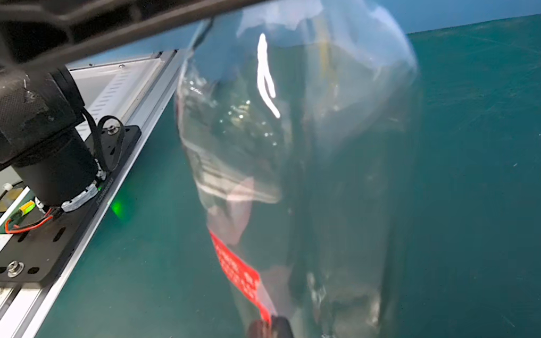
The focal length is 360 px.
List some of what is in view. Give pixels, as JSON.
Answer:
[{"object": "label", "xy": [238, 269]}, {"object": "bottle", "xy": [302, 175]}]

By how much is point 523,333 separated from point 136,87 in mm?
526

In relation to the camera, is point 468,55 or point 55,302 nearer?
point 55,302

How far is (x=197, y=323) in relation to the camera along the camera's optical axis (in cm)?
26.1

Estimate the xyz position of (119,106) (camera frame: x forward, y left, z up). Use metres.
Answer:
(0.514, 0.220, 0.088)

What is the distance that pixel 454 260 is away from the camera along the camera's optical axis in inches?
10.06

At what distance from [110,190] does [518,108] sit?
1.376 feet

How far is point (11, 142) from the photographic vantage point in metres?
0.28

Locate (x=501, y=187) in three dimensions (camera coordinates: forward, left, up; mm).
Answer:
(288, -182, -13)

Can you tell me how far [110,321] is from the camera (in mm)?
276

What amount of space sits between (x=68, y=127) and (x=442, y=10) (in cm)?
48.6

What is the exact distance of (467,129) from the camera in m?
0.34

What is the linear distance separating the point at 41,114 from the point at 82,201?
98mm

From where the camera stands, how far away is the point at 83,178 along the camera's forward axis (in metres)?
0.35

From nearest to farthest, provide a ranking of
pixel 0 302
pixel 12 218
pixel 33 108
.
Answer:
pixel 33 108 < pixel 0 302 < pixel 12 218

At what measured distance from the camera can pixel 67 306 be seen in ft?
0.96

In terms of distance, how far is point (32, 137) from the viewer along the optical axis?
0.29 m

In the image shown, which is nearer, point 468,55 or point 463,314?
point 463,314
